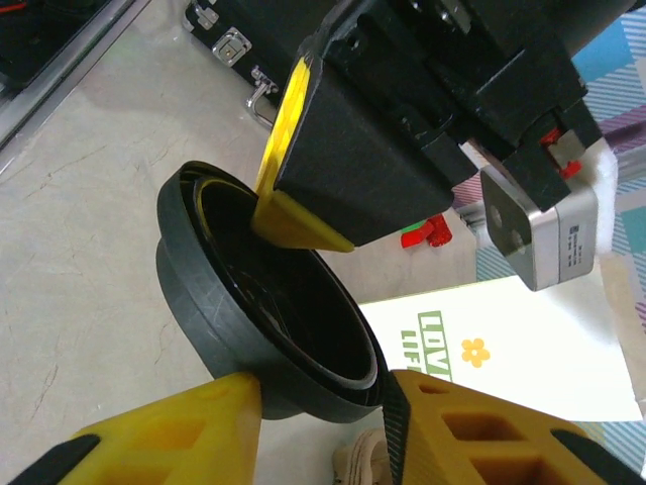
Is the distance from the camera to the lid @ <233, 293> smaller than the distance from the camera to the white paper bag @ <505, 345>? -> yes
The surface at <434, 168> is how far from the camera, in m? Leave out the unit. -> 0.122
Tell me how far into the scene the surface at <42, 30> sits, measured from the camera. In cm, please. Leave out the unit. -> 30.7
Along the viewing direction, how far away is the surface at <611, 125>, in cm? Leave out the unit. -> 66.6
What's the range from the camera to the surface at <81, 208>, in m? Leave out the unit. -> 0.296
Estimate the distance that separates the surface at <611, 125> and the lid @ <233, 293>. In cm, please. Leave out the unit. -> 80.5
